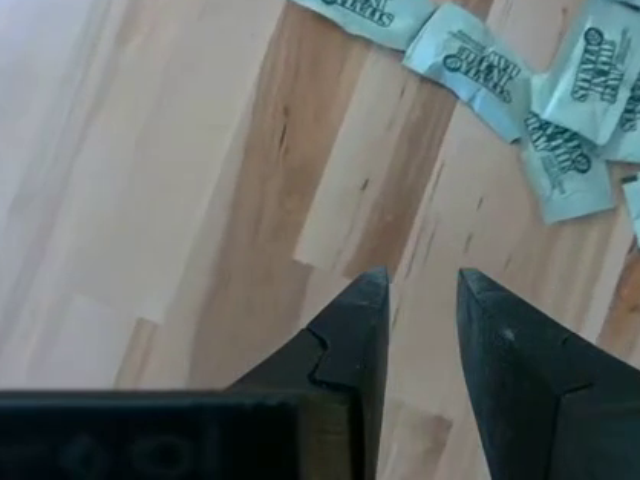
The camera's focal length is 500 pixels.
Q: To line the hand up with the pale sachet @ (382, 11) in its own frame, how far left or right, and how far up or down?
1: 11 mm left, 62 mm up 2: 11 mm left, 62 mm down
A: 1
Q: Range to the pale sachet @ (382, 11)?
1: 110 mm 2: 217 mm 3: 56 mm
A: 2
